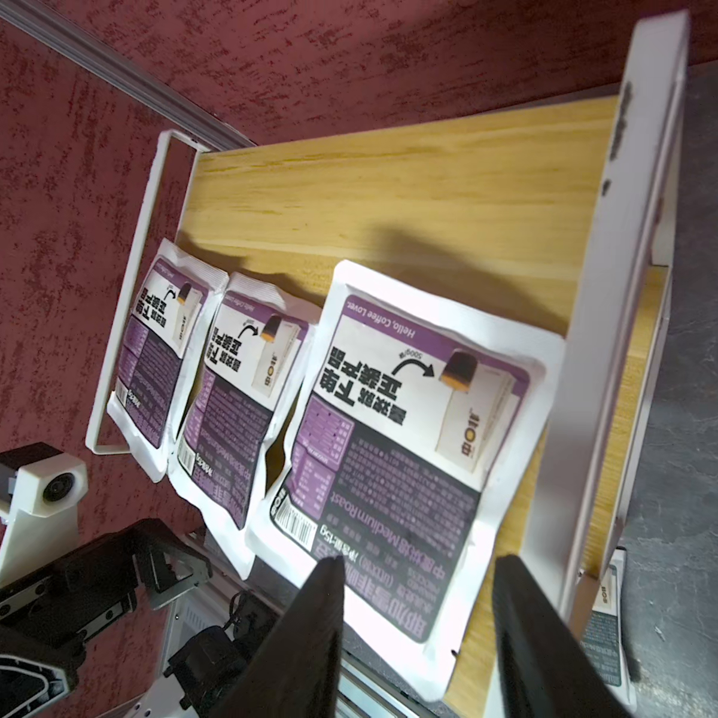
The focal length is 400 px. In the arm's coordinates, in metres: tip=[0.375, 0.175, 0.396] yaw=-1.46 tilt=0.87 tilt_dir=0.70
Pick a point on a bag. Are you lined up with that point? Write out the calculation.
Bag: pixel (429, 380)
Spot straight below the gripper: (488, 547)
Offset right in the picture ≈ -0.017 m
Offset up in the picture ≈ 0.051 m
Picture right, in the arm's axes = (cos(yaw), sin(yaw)) = (cos(-1.46), sin(-1.46)) = (0.111, -0.994)
Picture up, in the arm's axes = (-sin(yaw), cos(yaw)) = (0.994, 0.111)
Move = offset right × picture right + offset up × picture up = -0.017 × (0.111, -0.994) + 0.051 × (0.994, 0.111) = (0.049, 0.023) m
New position = tip + move = (0.375, 0.175) + (0.049, 0.023) = (0.424, 0.198) m
Length of the move = √(0.049² + 0.023²) = 0.054 m
Lined up (within 0.02 m)? 0.054 ≥ 0.02, so no
